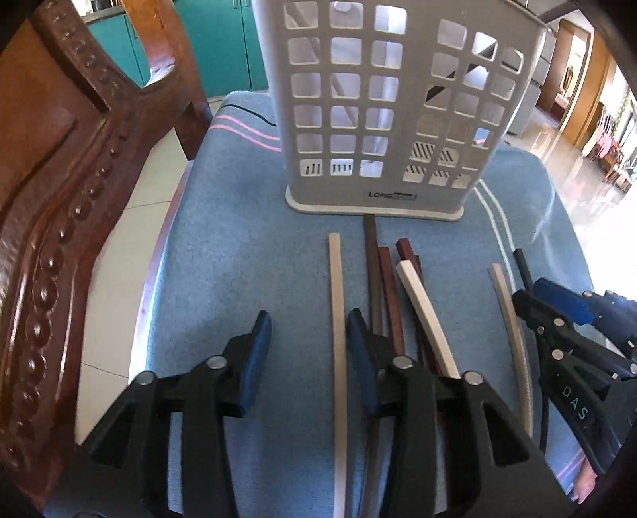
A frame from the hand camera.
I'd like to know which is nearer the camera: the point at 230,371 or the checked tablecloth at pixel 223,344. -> no checked tablecloth in view
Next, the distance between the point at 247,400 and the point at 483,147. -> 167 mm
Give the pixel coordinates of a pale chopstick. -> 337,318
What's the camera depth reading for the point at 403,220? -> 161 mm
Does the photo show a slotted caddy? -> yes
